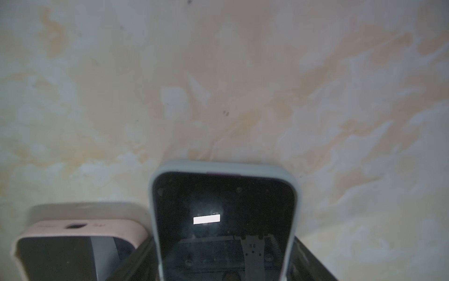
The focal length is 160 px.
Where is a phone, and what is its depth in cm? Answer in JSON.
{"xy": [225, 210], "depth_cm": 7.7}
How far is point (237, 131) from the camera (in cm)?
7.7
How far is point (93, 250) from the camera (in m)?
0.092
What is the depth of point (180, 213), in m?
0.078
